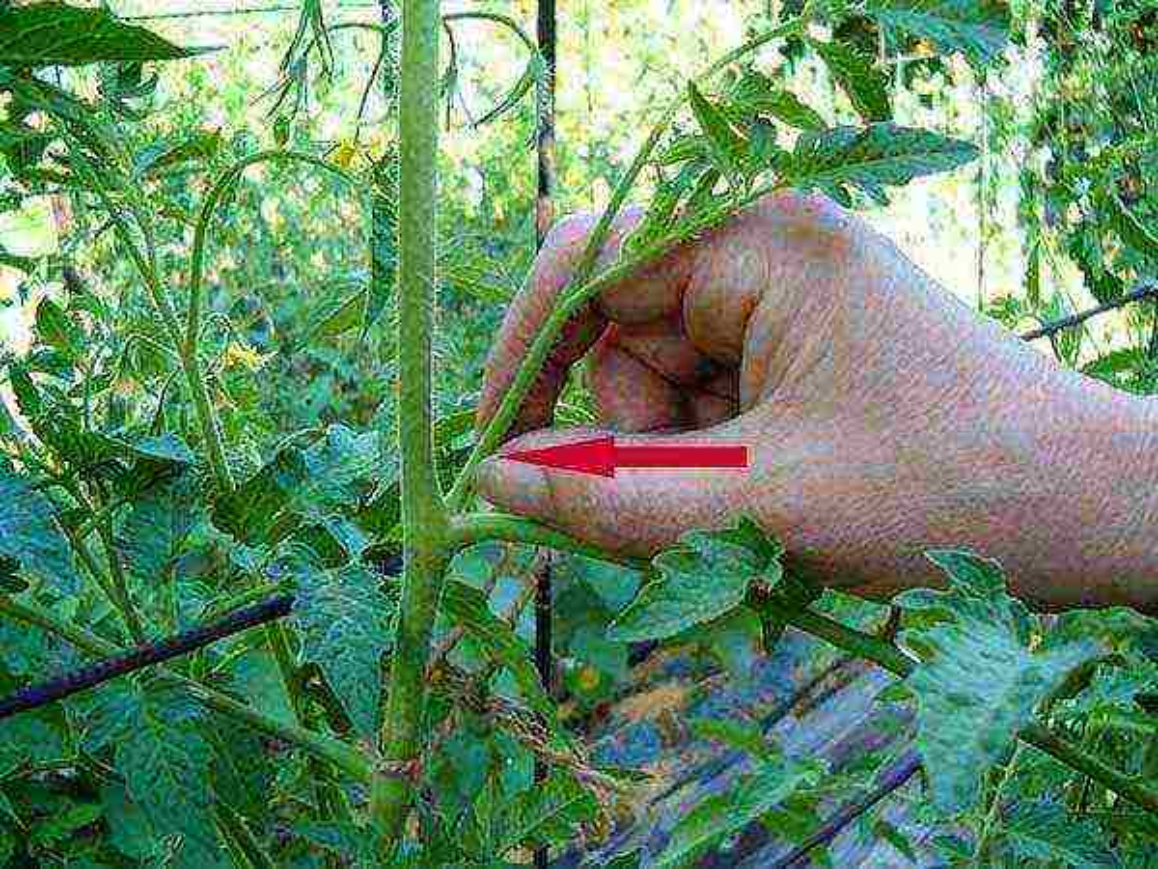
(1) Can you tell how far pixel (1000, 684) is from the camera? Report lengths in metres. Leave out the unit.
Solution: 0.562
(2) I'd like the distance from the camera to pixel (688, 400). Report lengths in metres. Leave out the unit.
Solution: 0.826
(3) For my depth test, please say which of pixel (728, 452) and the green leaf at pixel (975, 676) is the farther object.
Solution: pixel (728, 452)
